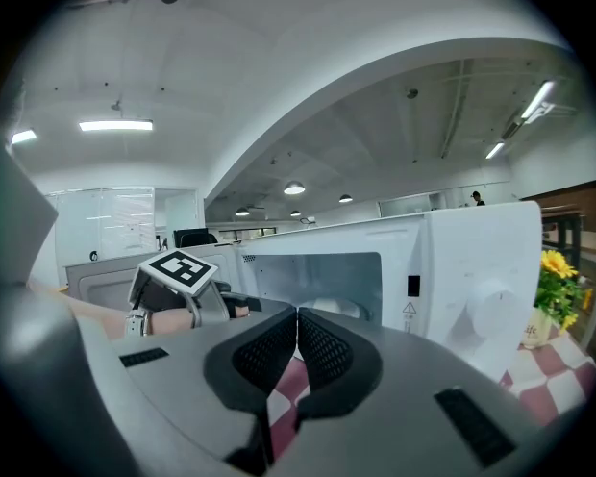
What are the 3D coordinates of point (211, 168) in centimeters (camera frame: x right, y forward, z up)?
(-182.9, 267.4, 148.8)

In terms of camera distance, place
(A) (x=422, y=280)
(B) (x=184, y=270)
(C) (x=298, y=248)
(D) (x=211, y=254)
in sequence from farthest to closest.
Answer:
1. (D) (x=211, y=254)
2. (C) (x=298, y=248)
3. (B) (x=184, y=270)
4. (A) (x=422, y=280)

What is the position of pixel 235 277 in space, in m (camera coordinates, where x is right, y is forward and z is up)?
(-0.140, 0.302, -0.086)

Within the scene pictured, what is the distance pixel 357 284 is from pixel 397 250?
0.314 meters

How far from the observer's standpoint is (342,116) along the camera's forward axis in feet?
8.127

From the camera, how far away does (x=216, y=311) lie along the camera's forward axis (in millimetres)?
108

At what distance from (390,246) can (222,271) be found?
0.995 ft

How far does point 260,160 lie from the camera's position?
356.7cm

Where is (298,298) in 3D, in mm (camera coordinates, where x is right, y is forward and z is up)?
(1, 438, -189)

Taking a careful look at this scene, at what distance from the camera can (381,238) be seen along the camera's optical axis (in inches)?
5.31

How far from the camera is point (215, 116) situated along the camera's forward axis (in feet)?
7.053

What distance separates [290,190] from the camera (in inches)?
135.02

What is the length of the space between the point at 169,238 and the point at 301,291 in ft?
12.117

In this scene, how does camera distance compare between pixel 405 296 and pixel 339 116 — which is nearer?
pixel 405 296

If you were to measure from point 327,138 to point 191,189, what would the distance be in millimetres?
3439

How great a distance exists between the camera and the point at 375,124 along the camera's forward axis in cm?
266.0

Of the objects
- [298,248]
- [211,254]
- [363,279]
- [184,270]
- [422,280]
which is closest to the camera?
[422,280]

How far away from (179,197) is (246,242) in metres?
3.665

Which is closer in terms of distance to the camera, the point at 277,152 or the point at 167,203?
the point at 167,203

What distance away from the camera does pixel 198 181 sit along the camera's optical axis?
2.842m

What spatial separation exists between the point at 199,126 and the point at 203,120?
184mm

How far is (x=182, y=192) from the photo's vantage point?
2.717 metres

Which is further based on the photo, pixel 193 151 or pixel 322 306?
pixel 193 151
